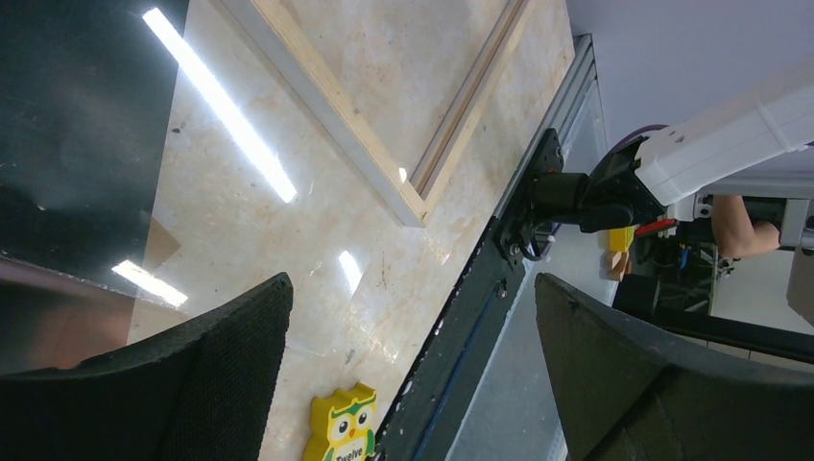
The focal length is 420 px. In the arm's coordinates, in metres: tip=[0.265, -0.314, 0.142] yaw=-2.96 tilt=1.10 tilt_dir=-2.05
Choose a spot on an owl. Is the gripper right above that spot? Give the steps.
Owl: pixel (343, 439)
Going straight down, the gripper lands at: (236, 252)
Gap right in the image: about 0.067 m
Gap up in the image: about -0.138 m
Image right, in the arm's axes = (cos(yaw), sin(yaw)) = (cos(-2.96), sin(-2.96)) = (-0.984, -0.181)
Image up, in the arm's axes = (-sin(yaw), cos(yaw)) = (0.181, -0.984)
Move = gap right * image right + gap up * image up = 0.067 * (-0.984, -0.181) + (-0.138) * (0.181, -0.984) = (-0.091, 0.124) m
Target = tip + move = (0.265, -0.314) + (-0.091, 0.124) = (0.174, -0.190) m
Distance to move = sqrt((-0.091)^2 + 0.124^2) = 0.154 m
Lined up (within 0.02 m)? 0.154 >= 0.02, so no
